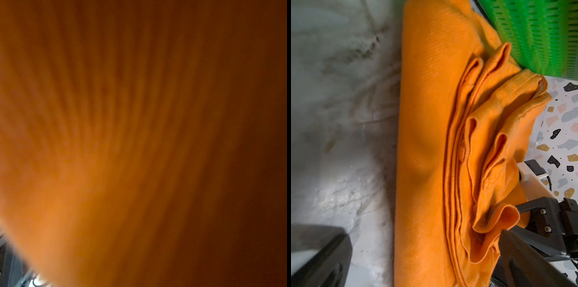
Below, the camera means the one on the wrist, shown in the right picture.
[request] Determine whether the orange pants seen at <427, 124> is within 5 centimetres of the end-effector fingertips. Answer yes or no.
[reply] no
